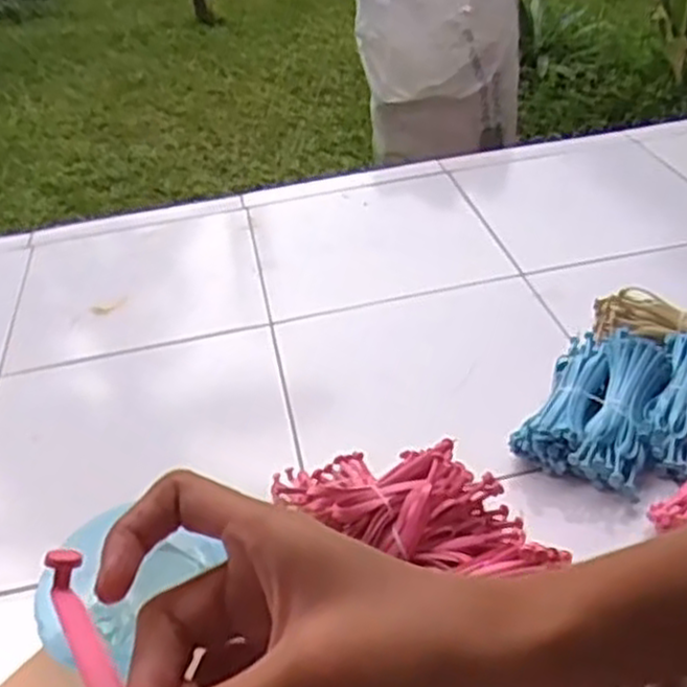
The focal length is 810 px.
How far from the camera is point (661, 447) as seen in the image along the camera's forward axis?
2.798 feet

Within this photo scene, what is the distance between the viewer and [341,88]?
2.537m

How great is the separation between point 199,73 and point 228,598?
8.625ft

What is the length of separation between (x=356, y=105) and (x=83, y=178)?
810mm

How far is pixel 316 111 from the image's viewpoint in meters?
2.407

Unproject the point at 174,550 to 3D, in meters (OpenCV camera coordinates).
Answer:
(-0.115, 0.141, 0.560)

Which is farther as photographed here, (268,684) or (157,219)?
(157,219)

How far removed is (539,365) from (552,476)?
291mm

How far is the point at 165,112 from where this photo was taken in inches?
93.85

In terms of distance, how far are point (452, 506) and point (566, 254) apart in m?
0.982

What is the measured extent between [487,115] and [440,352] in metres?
0.776

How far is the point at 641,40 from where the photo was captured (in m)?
2.244

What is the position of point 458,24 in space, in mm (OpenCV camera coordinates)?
(229, -634, 1576)

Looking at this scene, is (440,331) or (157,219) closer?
(440,331)

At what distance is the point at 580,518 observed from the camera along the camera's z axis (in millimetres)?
892

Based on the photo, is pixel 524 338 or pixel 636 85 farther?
pixel 636 85

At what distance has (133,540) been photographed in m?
0.244

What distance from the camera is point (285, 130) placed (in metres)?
2.312

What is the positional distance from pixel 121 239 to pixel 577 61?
1.382m

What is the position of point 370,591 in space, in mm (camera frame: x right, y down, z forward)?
(7, 67, 222)

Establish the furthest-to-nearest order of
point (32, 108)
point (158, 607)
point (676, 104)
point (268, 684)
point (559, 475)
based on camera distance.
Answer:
point (32, 108) > point (676, 104) > point (559, 475) > point (158, 607) > point (268, 684)

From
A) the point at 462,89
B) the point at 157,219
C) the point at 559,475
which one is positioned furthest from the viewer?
the point at 462,89

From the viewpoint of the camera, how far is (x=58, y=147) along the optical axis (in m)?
2.289
